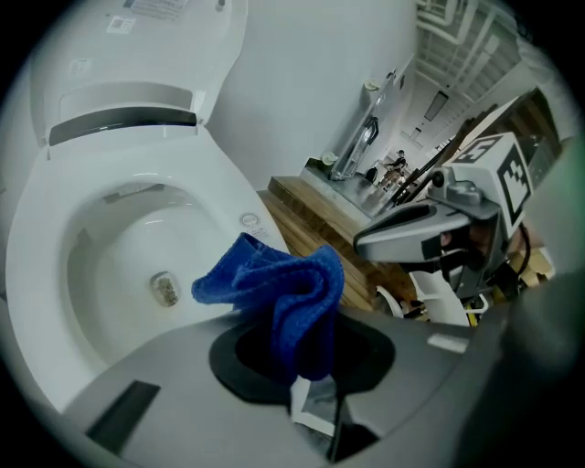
> What's the distance from my viewpoint to the surface at (x=296, y=234)? Report lengths in m. No need to be exact.
0.8 metres
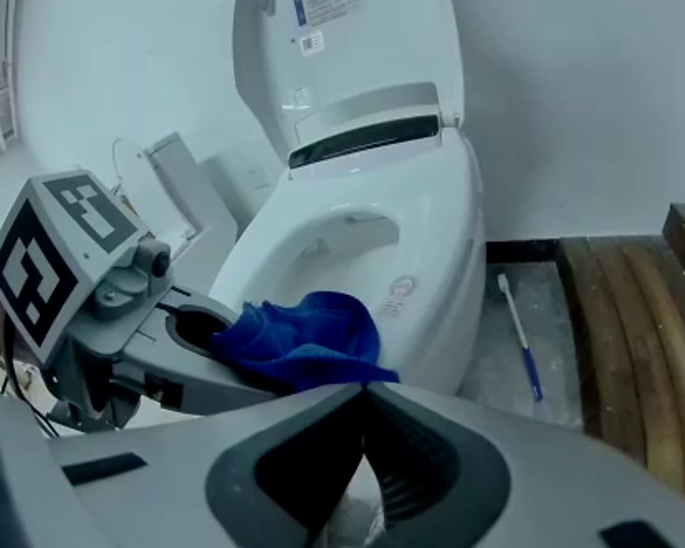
> What's the distance from my viewpoint to the surface at (x=343, y=245)? Report lengths in m. No need to be exact.
0.5 metres
